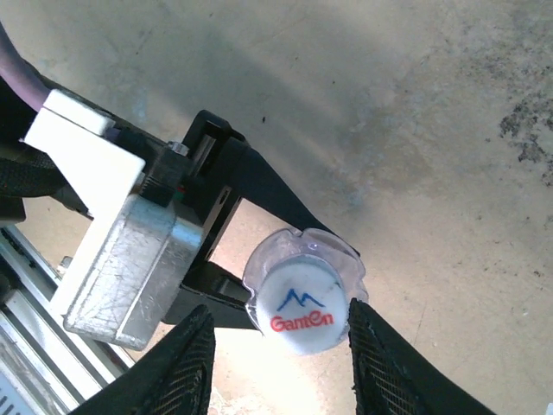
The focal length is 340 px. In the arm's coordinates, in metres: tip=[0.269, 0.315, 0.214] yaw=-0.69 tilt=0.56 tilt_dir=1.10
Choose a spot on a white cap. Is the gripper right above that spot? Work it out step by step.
White cap: at (302, 300)
Going straight down, the gripper lands at: (290, 304)
Offset right in the picture: about 0.004 m
Offset up in the picture: about 0.001 m
Picture right, in the arm's axes = (cos(yaw), sin(yaw)) = (cos(-0.69), sin(-0.69)) = (0.771, -0.637)
Picture up, in the arm's axes = (-sin(yaw), cos(yaw)) = (0.637, 0.771)
Move = offset right * picture right + offset up * picture up = 0.004 * (0.771, -0.637) + 0.001 * (0.637, 0.771) = (0.004, -0.002) m
New position = tip + move = (0.269, 0.315) + (0.004, -0.002) = (0.273, 0.313) m
Length of the move = sqrt(0.004^2 + (-0.002)^2) = 0.004 m
Lined up (within 0.02 m)? 0.004 < 0.02, so yes
